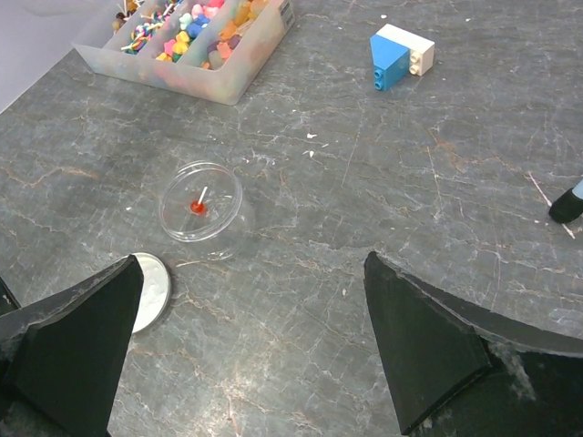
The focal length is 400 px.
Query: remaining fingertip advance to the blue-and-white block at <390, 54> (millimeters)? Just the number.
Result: 322
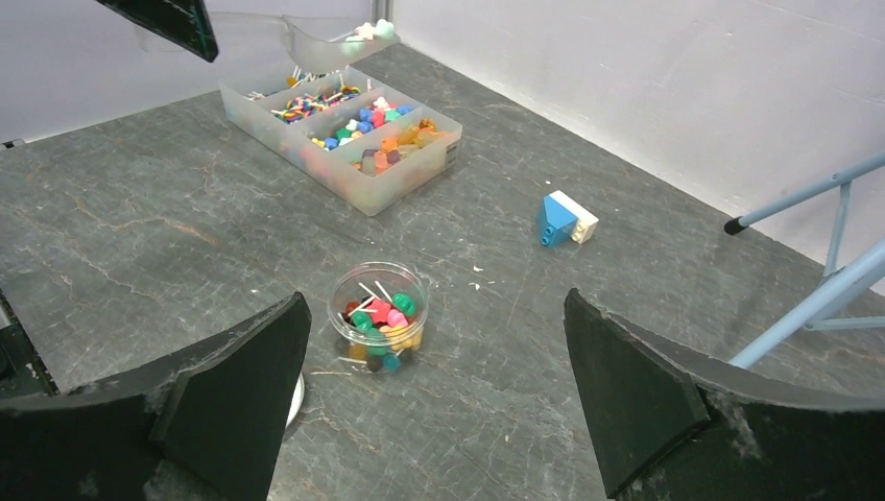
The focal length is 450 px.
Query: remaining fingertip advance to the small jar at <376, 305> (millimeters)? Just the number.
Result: 141
